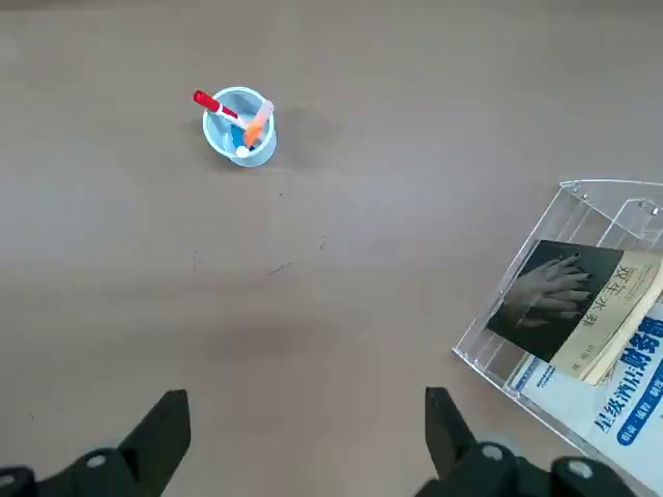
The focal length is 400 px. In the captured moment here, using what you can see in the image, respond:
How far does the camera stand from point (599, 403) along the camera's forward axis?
1.431 feet

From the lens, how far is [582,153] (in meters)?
0.622

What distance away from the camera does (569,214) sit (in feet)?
2.054

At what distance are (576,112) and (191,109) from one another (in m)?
0.592

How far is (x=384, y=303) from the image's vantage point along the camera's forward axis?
2.049 feet

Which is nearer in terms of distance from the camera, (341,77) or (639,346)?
(639,346)

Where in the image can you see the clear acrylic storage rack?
(484,349)

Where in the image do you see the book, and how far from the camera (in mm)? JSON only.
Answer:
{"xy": [565, 300], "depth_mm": 511}

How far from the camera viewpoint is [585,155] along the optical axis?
62.3 cm

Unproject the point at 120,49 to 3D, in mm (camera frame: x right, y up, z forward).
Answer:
(-317, 301, 594)

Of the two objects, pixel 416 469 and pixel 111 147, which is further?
pixel 416 469

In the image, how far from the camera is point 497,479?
0.085 metres

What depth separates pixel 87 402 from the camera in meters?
0.617

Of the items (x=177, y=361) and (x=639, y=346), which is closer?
(x=639, y=346)

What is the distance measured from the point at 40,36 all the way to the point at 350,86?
463mm

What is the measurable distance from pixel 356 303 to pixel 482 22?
47.3cm

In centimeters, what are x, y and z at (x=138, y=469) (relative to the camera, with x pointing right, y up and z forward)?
(-5.2, -5.9, 10.7)

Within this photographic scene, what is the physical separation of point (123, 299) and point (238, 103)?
1.128 ft

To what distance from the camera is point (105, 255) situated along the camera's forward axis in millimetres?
607
